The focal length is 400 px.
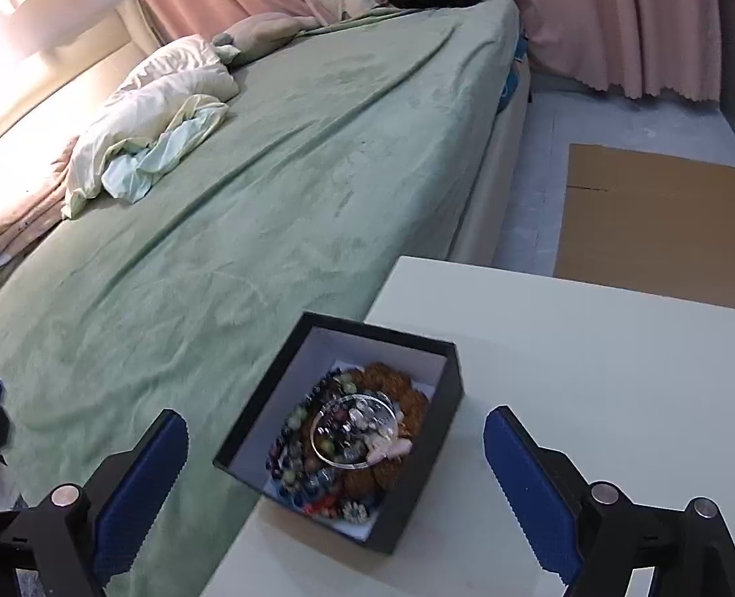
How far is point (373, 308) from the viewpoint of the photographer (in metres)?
0.332

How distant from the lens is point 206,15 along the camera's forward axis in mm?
1627

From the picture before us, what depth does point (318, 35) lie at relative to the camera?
1322mm

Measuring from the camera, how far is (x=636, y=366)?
22.5 centimetres

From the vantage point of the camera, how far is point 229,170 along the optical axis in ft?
2.001

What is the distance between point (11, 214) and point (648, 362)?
1.507 meters

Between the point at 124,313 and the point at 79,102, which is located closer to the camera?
the point at 124,313

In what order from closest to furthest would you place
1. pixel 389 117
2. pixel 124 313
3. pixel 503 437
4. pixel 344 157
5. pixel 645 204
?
pixel 503 437 → pixel 124 313 → pixel 344 157 → pixel 389 117 → pixel 645 204

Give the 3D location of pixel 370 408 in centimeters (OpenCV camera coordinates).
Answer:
(0.3, 6.7, 24.1)

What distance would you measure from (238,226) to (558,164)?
3.287ft

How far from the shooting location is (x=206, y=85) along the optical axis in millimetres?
978

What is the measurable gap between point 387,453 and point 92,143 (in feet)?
3.411

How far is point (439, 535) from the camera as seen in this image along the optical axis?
202 millimetres

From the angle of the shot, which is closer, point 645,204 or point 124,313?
point 124,313

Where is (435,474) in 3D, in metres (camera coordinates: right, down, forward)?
(0.043, 0.107, 0.229)

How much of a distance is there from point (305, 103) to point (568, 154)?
834mm

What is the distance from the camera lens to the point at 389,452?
21.5 cm

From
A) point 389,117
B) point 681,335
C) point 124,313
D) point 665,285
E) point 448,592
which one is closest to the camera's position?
point 448,592

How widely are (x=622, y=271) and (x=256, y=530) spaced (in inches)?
34.71

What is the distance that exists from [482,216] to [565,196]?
1.615 ft

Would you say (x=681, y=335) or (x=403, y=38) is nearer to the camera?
(x=681, y=335)

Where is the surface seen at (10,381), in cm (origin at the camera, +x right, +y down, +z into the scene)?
(-60.2, 14.2, 47.5)

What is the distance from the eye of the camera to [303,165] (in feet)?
1.814
